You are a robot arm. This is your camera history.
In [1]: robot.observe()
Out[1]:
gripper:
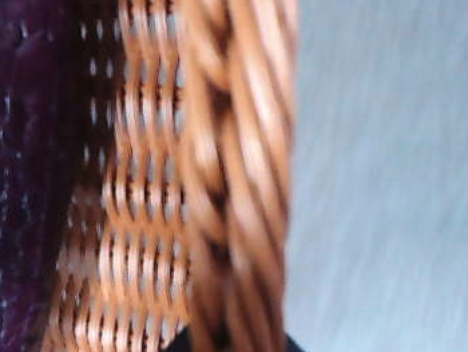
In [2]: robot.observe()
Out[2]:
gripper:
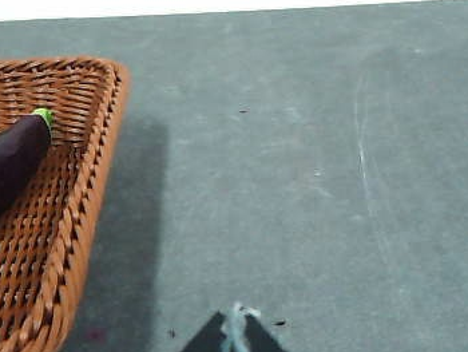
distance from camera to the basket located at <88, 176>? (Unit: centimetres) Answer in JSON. {"result_cm": 28.5}
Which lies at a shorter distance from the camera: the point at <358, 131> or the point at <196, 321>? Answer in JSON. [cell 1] {"result": "point at <196, 321>"}
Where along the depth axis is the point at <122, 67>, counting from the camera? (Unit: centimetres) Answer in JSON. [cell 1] {"result_cm": 16.6}
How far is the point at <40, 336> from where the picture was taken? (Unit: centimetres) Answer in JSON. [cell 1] {"result_cm": 16.1}
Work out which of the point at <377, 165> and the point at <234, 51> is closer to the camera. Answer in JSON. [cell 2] {"result": "point at <377, 165>"}
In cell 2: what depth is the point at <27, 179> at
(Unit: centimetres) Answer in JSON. {"result_cm": 36.3}
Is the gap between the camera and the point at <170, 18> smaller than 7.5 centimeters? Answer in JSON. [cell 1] {"result": false}
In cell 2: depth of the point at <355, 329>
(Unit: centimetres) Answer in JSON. {"result_cm": 28.7}
